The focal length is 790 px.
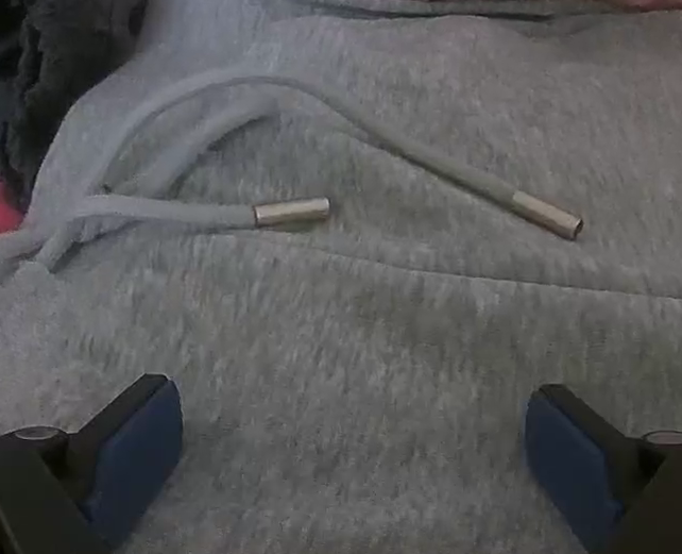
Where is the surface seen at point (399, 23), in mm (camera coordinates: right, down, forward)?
(24, -101, 307)

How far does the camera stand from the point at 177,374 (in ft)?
0.507

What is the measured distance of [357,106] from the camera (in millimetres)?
226

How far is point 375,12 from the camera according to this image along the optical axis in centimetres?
32.2

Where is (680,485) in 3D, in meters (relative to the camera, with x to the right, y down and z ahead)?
(0.040, 0.025, 0.086)

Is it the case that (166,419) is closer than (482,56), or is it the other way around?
(166,419)

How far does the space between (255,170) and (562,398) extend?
11.5cm

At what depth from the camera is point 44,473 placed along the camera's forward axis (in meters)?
0.090

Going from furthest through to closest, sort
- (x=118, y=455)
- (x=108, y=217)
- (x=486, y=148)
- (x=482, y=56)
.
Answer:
(x=482, y=56) > (x=486, y=148) > (x=108, y=217) > (x=118, y=455)

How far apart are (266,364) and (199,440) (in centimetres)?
2.7

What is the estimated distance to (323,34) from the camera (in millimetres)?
295

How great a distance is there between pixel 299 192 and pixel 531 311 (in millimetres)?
74

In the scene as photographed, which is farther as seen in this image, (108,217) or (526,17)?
(526,17)

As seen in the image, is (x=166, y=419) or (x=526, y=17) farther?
(x=526, y=17)

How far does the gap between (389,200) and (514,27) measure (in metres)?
0.138

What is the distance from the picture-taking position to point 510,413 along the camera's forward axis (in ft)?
0.494

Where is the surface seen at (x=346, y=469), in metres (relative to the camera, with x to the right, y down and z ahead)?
(0.001, 0.034, 0.138)

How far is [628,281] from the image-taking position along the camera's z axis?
17.7 centimetres

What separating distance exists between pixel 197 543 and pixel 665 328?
10.6cm

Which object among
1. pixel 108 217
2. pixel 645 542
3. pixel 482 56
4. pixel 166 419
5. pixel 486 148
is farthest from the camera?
pixel 482 56

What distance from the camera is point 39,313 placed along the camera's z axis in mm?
168

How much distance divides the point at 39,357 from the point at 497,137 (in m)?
0.149

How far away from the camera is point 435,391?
0.156 m
